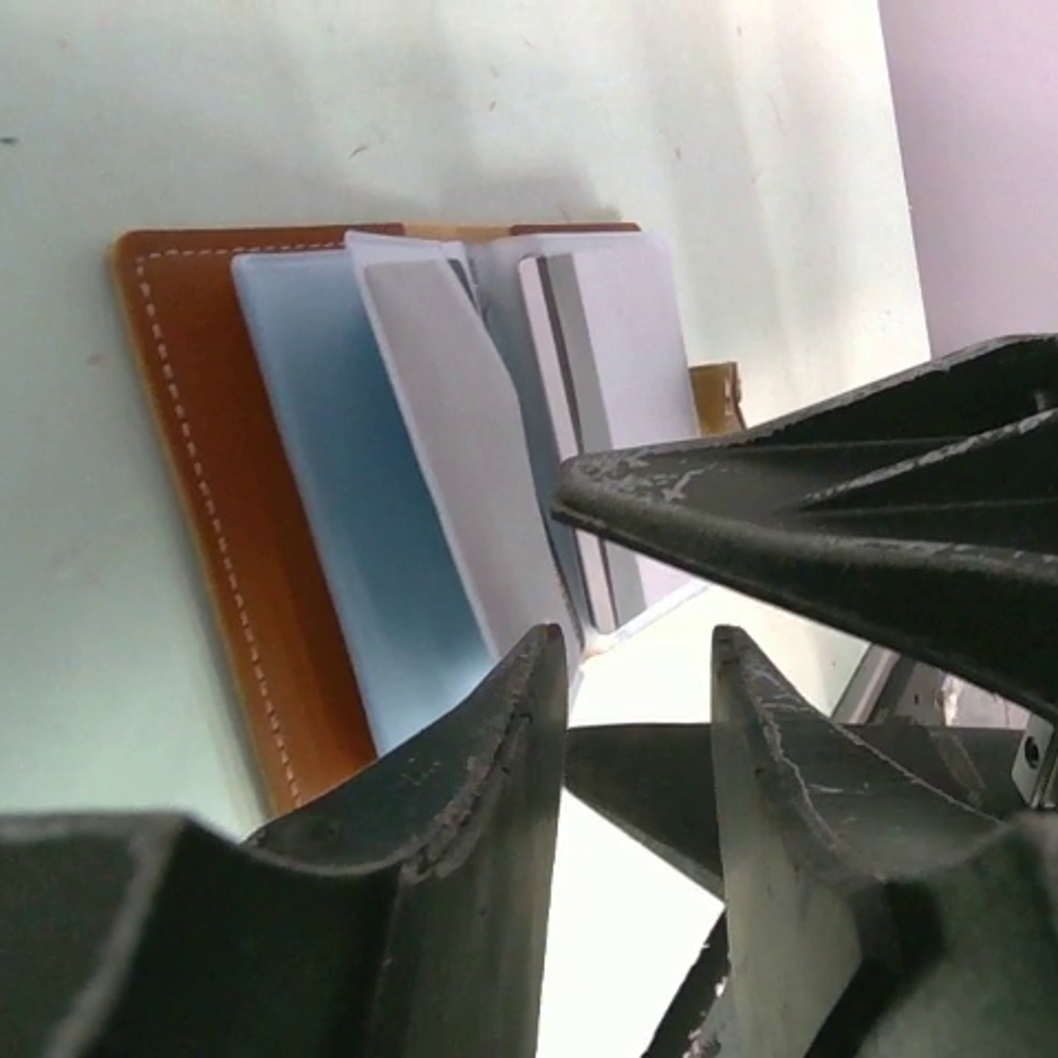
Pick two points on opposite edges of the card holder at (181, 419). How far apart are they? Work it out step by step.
Real size ≈ 8.5 cm
Edges: (229, 230), (251, 757)
Apparent size = √((251 − 229)² + (757 − 230)²) = 527 px
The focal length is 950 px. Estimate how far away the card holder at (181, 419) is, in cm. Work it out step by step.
Distance = focal length × real size ÷ apparent size = 950 × 8.5 ÷ 527 = 15.3 cm
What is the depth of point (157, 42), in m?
0.144
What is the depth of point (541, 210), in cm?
23.0
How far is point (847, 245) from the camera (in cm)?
44.7
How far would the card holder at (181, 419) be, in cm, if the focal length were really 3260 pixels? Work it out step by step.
Distance = focal length × real size ÷ apparent size = 3260 × 8.5 ÷ 527 = 52.6 cm
